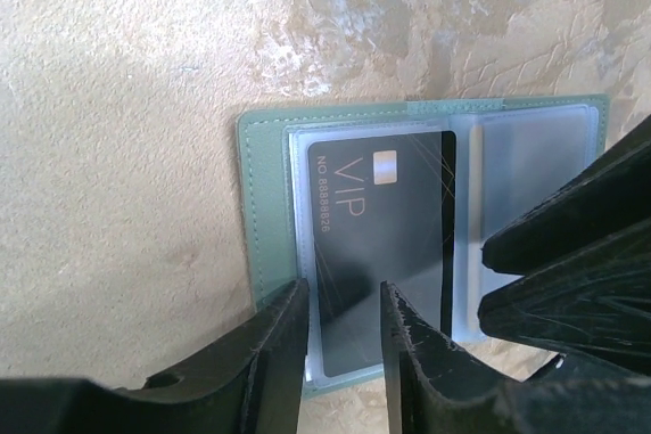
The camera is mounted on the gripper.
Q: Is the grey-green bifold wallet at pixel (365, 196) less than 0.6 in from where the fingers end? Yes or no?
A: no
